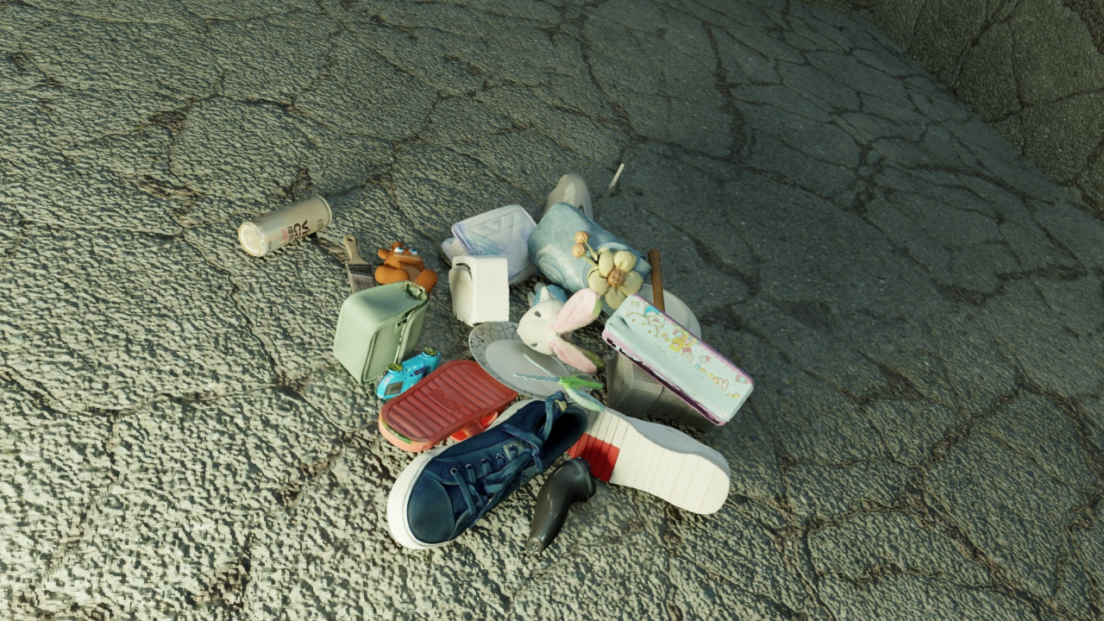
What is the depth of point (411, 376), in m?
1.02
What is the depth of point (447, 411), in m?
0.97
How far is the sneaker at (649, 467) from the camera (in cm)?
106.2
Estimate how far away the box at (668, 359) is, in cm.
109.0
